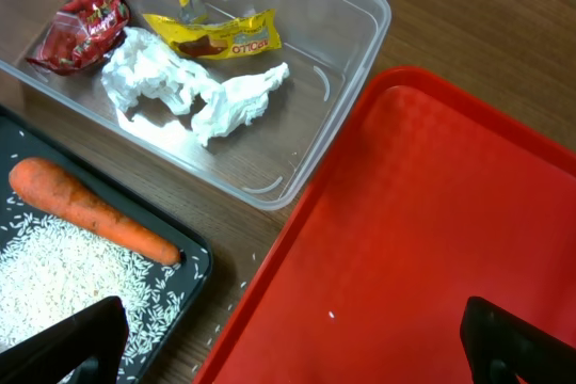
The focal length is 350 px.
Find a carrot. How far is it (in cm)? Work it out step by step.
Position in the image: (44, 185)
Edge pixels: (13, 169), (180, 253)
Span in the image = √((180 − 13)² + (253 − 169)²) = 187 px
Real span ≈ 14.8 cm
Distance = focal length × real span / span in the image = 350 × 14.8 / 187 = 27.7 cm
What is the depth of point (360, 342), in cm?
30.0
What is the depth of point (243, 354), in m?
0.292
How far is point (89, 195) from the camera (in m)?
0.288
